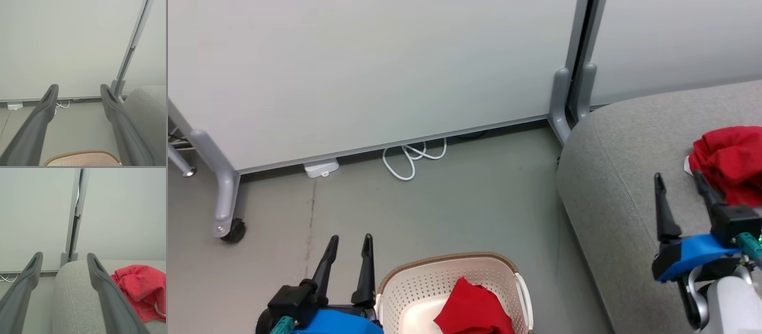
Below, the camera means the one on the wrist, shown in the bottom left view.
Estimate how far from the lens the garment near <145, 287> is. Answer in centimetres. 24.6 cm
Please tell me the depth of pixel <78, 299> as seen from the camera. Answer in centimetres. 32.0 cm
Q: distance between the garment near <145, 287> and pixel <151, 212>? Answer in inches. 29.3 in
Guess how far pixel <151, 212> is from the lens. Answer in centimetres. 82.1 cm
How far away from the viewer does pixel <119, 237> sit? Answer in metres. 0.856 m
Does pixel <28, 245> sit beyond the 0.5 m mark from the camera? Yes
